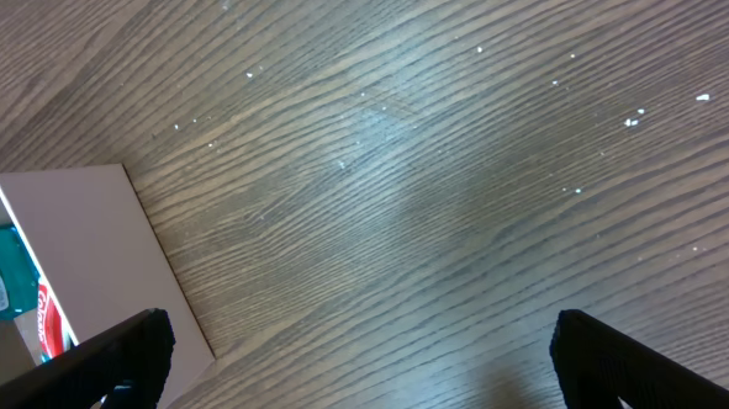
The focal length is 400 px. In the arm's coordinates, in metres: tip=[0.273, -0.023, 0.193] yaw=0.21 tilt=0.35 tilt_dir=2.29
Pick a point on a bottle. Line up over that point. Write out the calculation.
Bottle: at (3, 277)
Spot straight below the gripper: (406, 198)
Gap right in the image ≈ -0.326 m
Gap up in the image ≈ -0.070 m
Image right, in the arm's axes = (cos(yaw), sin(yaw)) = (cos(0.21), sin(0.21)) = (0.978, 0.208)
Image up, in the arm's axes = (-sin(yaw), cos(yaw)) = (-0.208, 0.978)
Move = gap right * image right + gap up * image up = -0.326 * (0.978, 0.208) + (-0.070) * (-0.208, 0.978) = (-0.304, -0.136) m
New position = tip + move = (0.273, -0.023) + (-0.304, -0.136) = (-0.031, -0.159) m
Distance to move = sqrt((-0.304)^2 + (-0.136)^2) = 0.333 m
Lined up already (within 0.02 m)? 0.333 >= 0.02, so no
